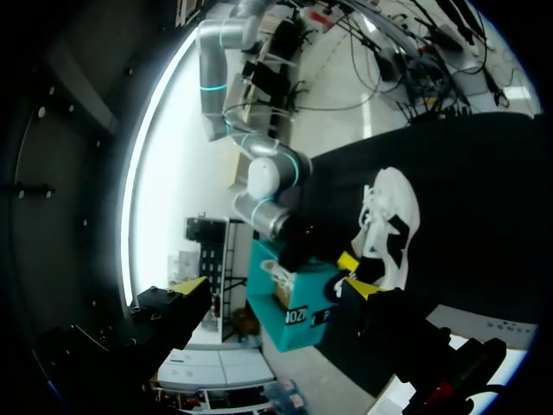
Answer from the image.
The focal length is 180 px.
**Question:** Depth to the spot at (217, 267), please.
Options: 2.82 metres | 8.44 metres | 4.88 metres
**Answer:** 2.82 metres

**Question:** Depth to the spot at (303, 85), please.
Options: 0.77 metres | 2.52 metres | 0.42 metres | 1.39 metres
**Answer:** 2.52 metres

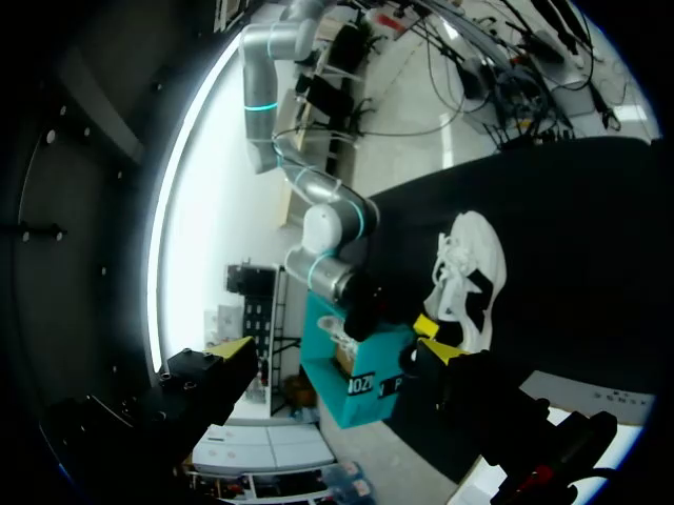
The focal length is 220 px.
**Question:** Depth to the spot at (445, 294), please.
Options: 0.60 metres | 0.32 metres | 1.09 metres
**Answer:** 0.32 metres

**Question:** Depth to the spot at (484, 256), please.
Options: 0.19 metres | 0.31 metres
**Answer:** 0.31 metres

